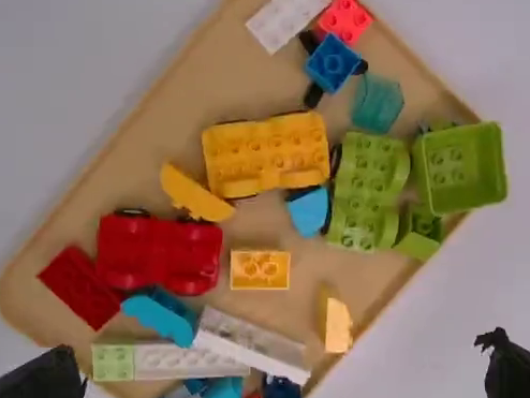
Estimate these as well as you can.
If the picture loses rows of pixels from its top, does the yellow block at (189,194) outlast the blue block at (329,65)?
Answer: Yes.
Reading the picture like a line of English text, which of the yellow block at (189,194) or the green block at (458,161) would you reach first?
Answer: The yellow block.
Treating the picture as a map oriented with south at the top, which is further south: the yellow block at (189,194) or the blue block at (329,65)?
Answer: The blue block.
After the wrist spins the camera half a turn around its viewing axis, where would the blue block at (329,65) be relative to the yellow block at (189,194): right or left?
Answer: Left.
